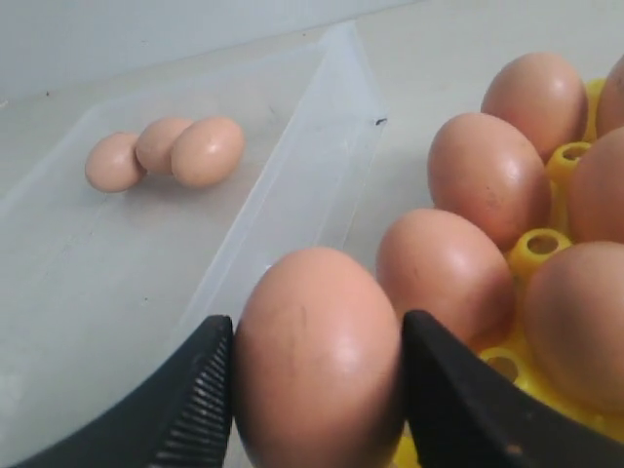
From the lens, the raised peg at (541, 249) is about 0.164 m away.
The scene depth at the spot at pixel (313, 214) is 0.259 m.
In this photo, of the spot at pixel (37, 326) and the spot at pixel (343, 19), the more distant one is the spot at pixel (343, 19).
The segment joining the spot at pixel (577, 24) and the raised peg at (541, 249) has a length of 0.238 m.
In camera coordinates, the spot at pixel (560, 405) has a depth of 0.130 m.
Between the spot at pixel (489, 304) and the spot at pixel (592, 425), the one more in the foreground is the spot at pixel (592, 425).
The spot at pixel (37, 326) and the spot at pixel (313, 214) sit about 0.209 m from each other.
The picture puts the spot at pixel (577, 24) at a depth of 0.327 m.
